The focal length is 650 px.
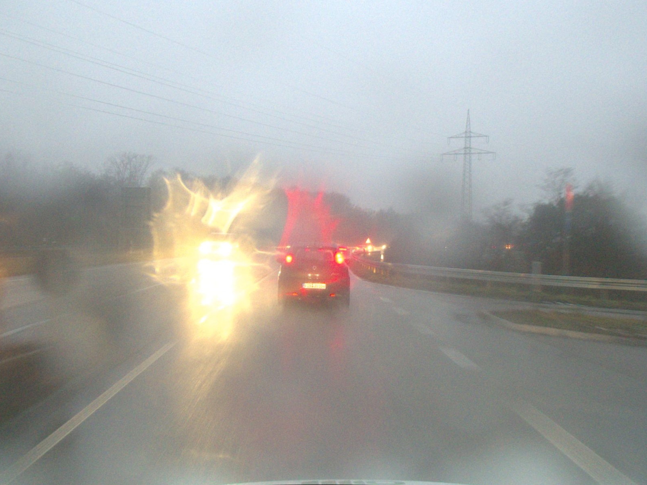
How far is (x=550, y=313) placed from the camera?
12.7 metres

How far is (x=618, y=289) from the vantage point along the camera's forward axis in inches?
745

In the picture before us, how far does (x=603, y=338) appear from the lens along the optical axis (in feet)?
37.3

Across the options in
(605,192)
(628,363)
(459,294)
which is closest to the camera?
(628,363)

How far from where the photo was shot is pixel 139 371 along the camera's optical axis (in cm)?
738

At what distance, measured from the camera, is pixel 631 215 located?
1104 inches

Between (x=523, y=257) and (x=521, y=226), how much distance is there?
4.39 meters

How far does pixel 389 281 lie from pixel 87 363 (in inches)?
781

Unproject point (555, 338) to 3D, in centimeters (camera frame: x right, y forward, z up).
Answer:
(415, 1171, -164)

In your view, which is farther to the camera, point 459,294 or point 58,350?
point 459,294

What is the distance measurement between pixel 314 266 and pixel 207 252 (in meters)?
34.3

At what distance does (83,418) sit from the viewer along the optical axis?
5601mm

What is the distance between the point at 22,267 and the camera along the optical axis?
7.79m

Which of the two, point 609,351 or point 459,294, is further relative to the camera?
point 459,294

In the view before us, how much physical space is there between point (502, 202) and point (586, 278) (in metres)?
9.50

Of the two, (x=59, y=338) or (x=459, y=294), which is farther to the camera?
(x=459, y=294)

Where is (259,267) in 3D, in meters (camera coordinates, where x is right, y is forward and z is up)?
(-1.32, 13.56, -0.50)

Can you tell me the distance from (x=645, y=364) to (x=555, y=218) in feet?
38.6

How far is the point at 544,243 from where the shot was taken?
24.0 meters

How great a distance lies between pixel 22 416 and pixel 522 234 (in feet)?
79.0

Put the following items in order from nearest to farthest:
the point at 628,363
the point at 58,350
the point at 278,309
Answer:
the point at 58,350 < the point at 628,363 < the point at 278,309

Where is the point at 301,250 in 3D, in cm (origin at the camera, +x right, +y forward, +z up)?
(-47, 1376, -17)

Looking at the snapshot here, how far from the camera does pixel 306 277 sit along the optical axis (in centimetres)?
1367
